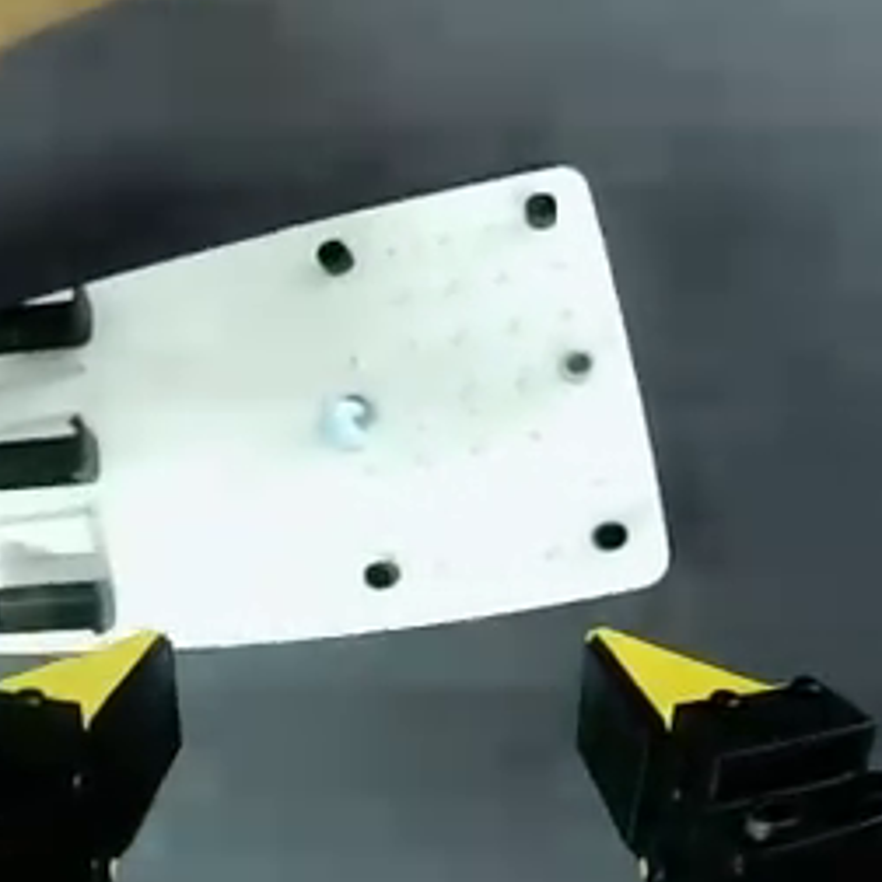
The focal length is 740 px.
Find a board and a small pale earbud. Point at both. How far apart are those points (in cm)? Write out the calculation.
Board: at (449, 516), depth: about 25.8 cm
Small pale earbud: at (348, 421), depth: about 26.5 cm
Gap across the image: about 4.9 cm
Depth gap = 26.5 - 25.8 = 0.7 cm
Total distance = sqrt(gap across the image^2 + depth gap^2) = sqrt(4.9^2 + 0.7^2) = 4.9 cm
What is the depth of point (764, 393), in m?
0.250
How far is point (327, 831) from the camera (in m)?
0.248
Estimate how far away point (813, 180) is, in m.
0.261
